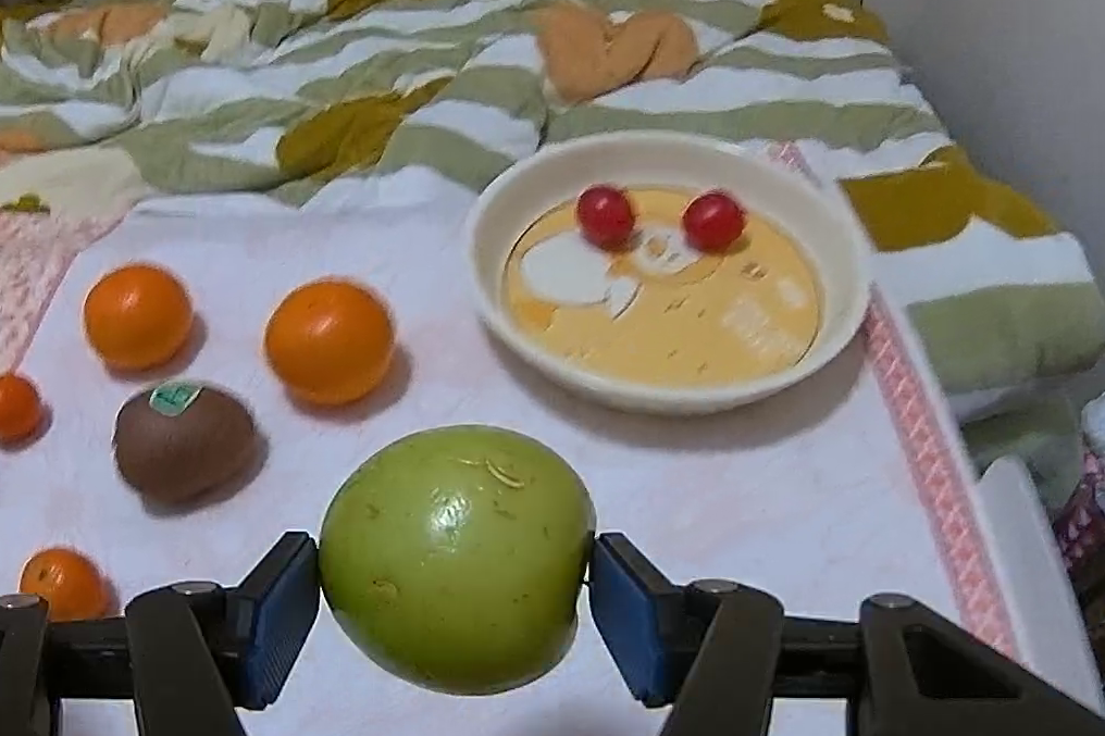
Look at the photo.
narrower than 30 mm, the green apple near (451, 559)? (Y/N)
N
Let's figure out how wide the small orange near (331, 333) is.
~5.7 cm
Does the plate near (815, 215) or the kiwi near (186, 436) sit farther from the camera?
The plate
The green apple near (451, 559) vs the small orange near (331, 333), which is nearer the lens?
The green apple
